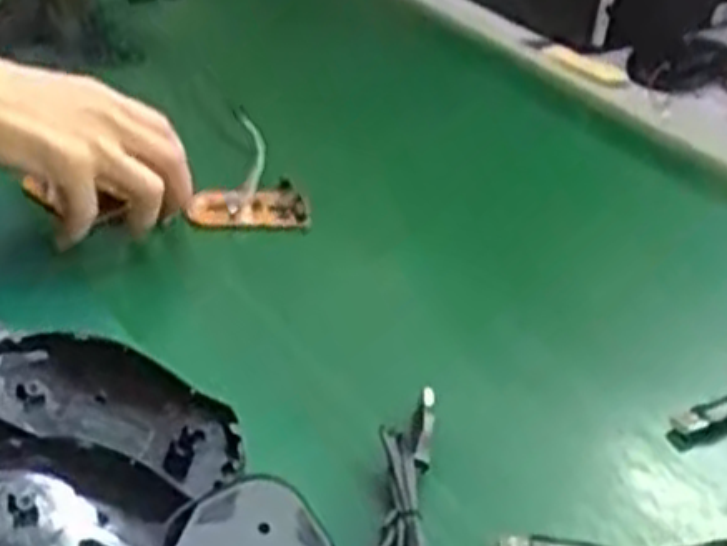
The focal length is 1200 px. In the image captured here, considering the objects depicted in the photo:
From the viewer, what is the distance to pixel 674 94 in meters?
0.86

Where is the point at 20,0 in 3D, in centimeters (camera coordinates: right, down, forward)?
(-25.9, -20.5, 90.2)

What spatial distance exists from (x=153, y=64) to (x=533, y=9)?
0.990 ft

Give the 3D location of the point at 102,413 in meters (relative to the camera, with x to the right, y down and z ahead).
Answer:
(-0.109, 0.058, 0.493)

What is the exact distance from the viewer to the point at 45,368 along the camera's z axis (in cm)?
49.9

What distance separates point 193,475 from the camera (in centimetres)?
48.2

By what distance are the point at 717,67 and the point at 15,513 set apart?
654 mm

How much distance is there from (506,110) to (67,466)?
424 mm

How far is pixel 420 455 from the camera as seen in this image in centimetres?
51.1

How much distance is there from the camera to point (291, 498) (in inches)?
17.19

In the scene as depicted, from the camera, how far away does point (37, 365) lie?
498mm

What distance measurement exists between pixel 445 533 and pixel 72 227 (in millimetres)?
261

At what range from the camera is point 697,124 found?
82.5 cm

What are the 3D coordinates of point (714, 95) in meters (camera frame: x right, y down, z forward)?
(0.243, -0.123, 0.857)

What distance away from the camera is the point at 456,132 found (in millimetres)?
777

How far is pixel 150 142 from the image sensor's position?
24.94 inches
